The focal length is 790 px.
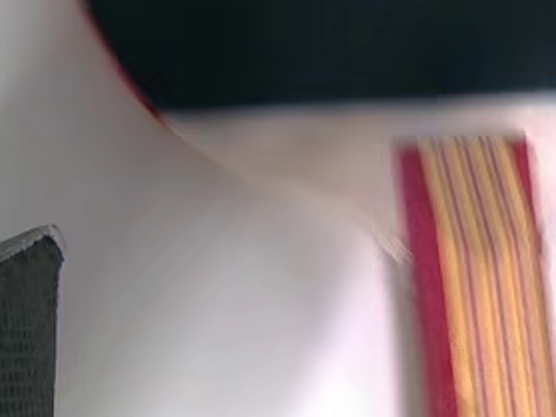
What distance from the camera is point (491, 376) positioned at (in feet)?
0.496

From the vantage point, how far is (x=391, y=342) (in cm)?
16.0

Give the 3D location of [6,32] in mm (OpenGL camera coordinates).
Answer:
(-52, 33, -146)

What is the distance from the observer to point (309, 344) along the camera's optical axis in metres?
0.156

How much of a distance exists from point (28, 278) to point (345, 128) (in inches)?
3.07

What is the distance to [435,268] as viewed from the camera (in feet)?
0.499

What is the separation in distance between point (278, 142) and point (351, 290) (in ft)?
0.108

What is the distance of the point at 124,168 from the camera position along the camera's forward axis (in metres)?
0.150

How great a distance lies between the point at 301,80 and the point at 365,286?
1.70 inches

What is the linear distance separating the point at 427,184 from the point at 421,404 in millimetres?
44

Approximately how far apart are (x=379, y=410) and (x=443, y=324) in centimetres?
2.2

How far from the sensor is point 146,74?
143 millimetres

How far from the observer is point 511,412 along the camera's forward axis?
0.153m

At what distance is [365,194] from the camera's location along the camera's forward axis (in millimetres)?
157

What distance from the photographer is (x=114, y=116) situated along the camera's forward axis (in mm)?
150

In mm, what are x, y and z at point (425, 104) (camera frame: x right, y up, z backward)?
(28, 20, -153)

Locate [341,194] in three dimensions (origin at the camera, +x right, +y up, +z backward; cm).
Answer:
(1.3, 0.3, -15.7)
